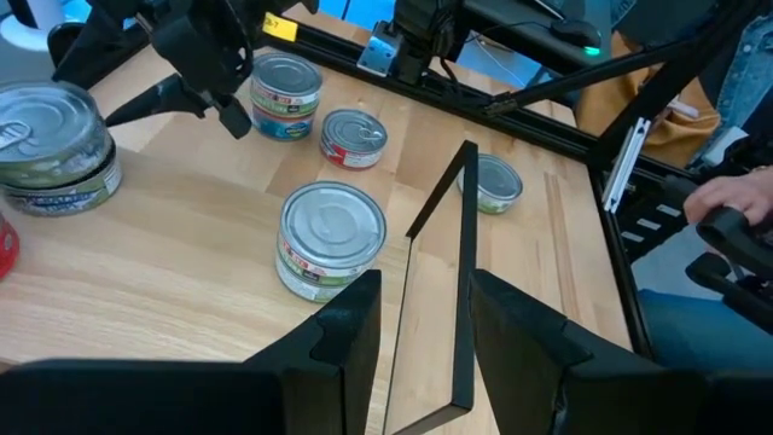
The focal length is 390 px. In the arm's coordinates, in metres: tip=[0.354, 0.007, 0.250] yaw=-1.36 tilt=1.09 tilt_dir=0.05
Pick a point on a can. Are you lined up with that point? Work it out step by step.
Can: at (353, 143)
Going straight down, the gripper lands: below the picture
Offset right in the picture ≈ 0.008 m
Offset up in the picture ≈ 0.346 m
Picture right, in the arm's axes = (cos(yaw), sin(yaw)) = (cos(-1.36), sin(-1.36)) = (0.209, -0.978)
Picture up, in the arm's axes = (-sin(yaw), cos(yaw)) = (0.978, 0.209)
Move = offset right × picture right + offset up × picture up = 0.008 × (0.209, -0.978) + 0.346 × (0.978, 0.209) = (0.340, 0.064) m
New position = tip + move = (0.354, 0.007) + (0.340, 0.064) = (0.694, 0.071) m
Distance to move = √(0.340² + 0.064²) = 0.346 m
Lined up (within 0.02 m)? 0.346 ≥ 0.02, so no
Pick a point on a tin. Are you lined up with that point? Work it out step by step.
Tin: at (500, 186)
Going straight down, the gripper lands: below the picture
Offset right in the picture ≈ 0.212 m
Offset up in the picture ≈ 0.327 m
Picture right, in the arm's axes = (cos(yaw), sin(yaw)) = (cos(-1.36), sin(-1.36)) = (0.209, -0.978)
Picture up, in the arm's axes = (-sin(yaw), cos(yaw)) = (0.978, 0.209)
Move = offset right × picture right + offset up × picture up = 0.212 × (0.209, -0.978) + 0.327 × (0.978, 0.209) = (0.364, -0.139) m
New position = tip + move = (0.354, 0.007) + (0.364, -0.139) = (0.718, -0.132) m
Distance to move = √(0.364² + (-0.139)²) = 0.390 m
Lined up (within 0.02 m)? 0.390 ≥ 0.02, so no
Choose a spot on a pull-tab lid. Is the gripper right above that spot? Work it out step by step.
Pull-tab lid: at (50, 115)
Going straight down, the gripper lands: below the picture
Offset right in the picture ≈ -0.238 m
Offset up in the picture ≈ 0.200 m
Picture right, in the arm's axes = (cos(yaw), sin(yaw)) = (cos(-1.36), sin(-1.36)) = (0.209, -0.978)
Picture up, in the arm's axes = (-sin(yaw), cos(yaw)) = (0.978, 0.209)
Move = offset right × picture right + offset up × picture up = -0.238 × (0.209, -0.978) + 0.200 × (0.978, 0.209) = (0.146, 0.275) m
New position = tip + move = (0.354, 0.007) + (0.146, 0.275) = (0.500, 0.282) m
Distance to move = √(0.146² + 0.275²) = 0.311 m
Lined up (within 0.02 m)? 0.311 ≥ 0.02, so no
